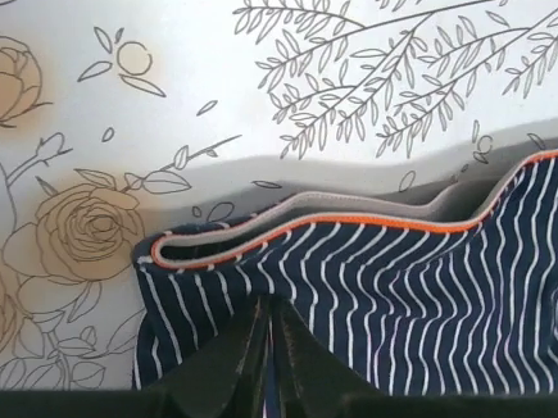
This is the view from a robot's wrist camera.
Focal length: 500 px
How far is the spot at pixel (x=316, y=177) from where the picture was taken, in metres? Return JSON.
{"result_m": 0.144}

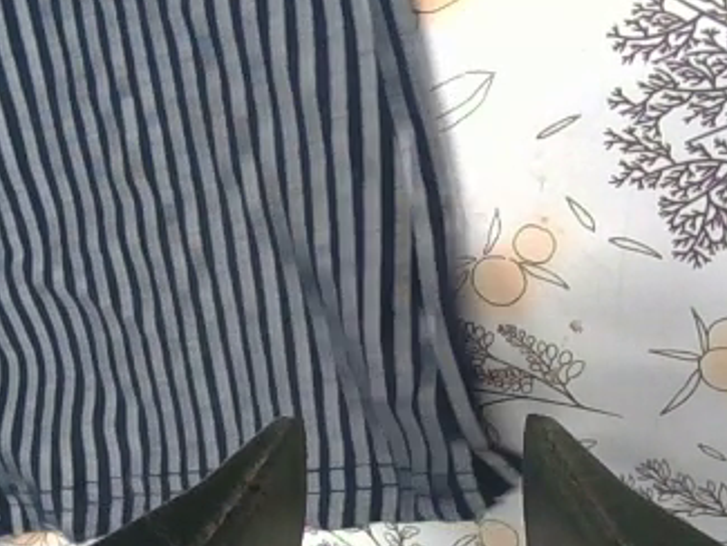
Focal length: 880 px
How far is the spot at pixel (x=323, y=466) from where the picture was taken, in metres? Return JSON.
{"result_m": 0.209}

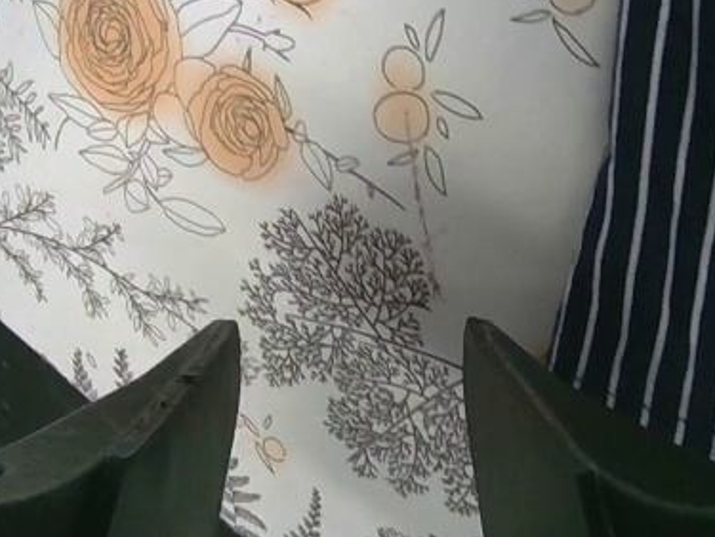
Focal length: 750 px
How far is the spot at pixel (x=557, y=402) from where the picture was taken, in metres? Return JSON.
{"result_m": 0.100}

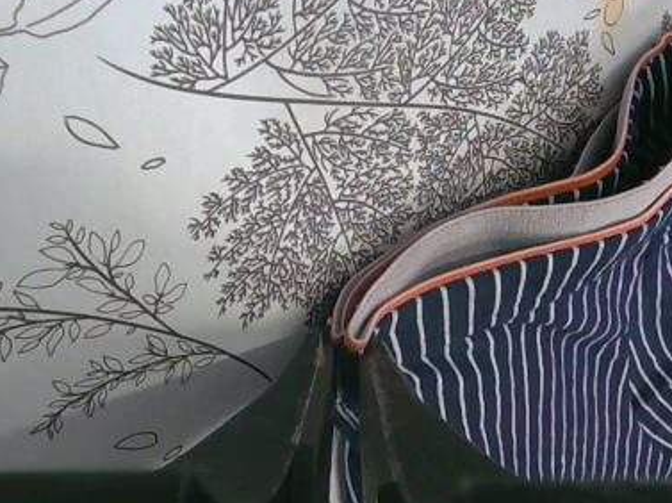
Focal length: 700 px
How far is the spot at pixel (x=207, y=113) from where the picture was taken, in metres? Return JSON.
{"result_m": 0.114}

